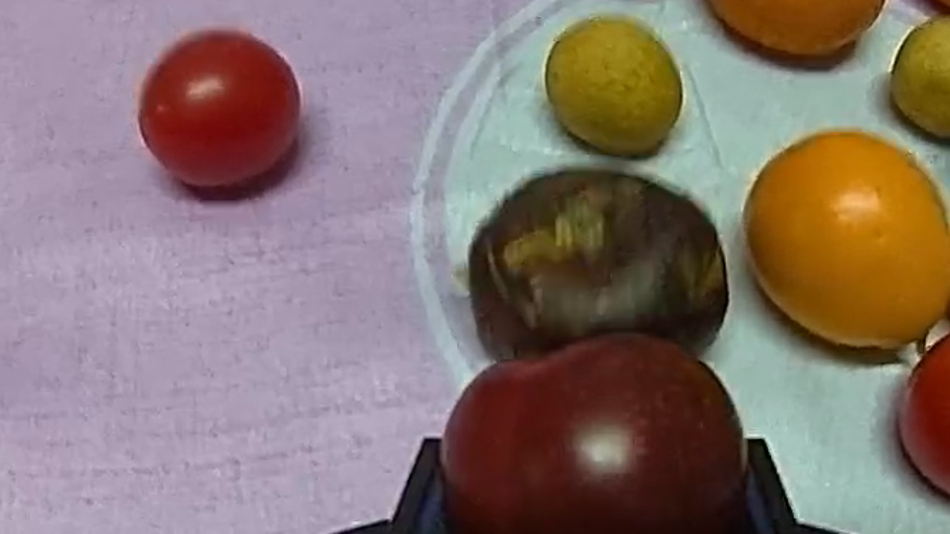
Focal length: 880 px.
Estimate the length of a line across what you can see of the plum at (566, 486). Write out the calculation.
True span ≈ 3.5 cm
Edges: (446, 486), (741, 486)
Span in pixels = 741 - 446 = 295 px
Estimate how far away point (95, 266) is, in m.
0.143
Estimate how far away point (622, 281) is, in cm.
12.7
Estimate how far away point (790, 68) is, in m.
0.195
